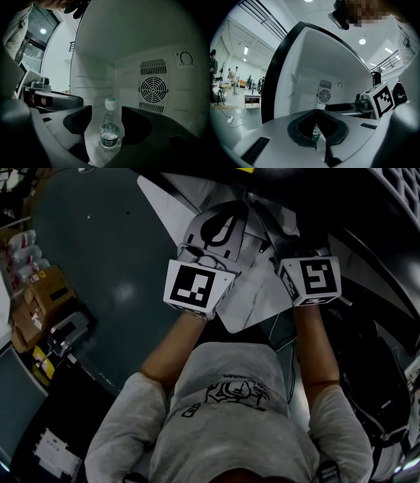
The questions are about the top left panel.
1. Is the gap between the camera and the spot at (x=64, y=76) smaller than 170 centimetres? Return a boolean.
false
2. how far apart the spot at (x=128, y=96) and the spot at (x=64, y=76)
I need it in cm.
~338.3 centimetres
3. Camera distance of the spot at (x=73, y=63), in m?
~0.148 metres
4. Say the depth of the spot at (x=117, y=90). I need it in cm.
~24.5 centimetres
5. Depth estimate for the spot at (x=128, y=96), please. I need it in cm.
~19.5 centimetres
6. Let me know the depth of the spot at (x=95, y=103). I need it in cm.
~19.3 centimetres
